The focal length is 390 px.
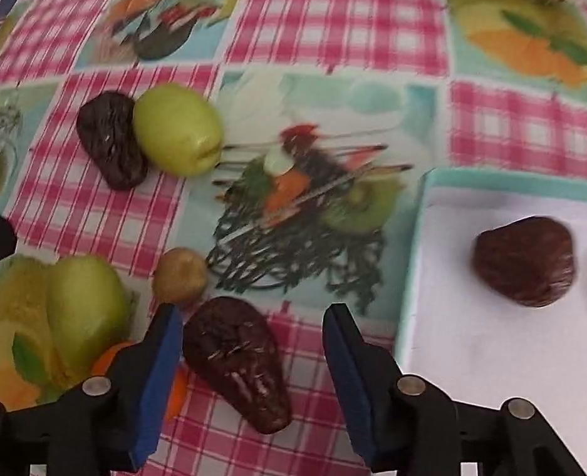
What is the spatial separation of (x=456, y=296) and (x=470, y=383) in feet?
0.116

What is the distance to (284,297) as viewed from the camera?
156 mm

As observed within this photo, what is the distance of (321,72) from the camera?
18.1 centimetres

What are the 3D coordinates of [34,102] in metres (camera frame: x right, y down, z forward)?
(-0.182, -0.095, 0.215)

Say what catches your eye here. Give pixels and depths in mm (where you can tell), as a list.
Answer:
- dark round fruit [525, 260]: 119 mm
- open box [423, 223]
- wrinkled date [111, 138]: 165 mm
- small brown fruit [181, 276]: 146 mm
- green fruit [179, 130]: 150 mm
- table [313, 11]: 194 mm

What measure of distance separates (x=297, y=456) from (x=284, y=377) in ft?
0.111

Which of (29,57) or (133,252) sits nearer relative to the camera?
(133,252)

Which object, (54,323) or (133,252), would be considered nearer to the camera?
(54,323)

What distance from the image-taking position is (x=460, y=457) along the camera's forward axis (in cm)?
5.4

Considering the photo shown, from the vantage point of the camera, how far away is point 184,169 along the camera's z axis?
6.26 inches

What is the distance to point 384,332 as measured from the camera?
0.478 ft

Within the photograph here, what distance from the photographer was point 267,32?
19.4 centimetres

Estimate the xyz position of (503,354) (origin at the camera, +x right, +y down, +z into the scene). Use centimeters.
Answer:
(8.5, 4.7, 13.2)

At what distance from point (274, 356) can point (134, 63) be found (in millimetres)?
191

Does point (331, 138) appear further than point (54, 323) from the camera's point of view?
Yes

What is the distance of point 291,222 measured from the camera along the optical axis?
16.5 cm

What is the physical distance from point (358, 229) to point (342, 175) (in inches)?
1.02

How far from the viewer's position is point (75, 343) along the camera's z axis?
13.1 cm
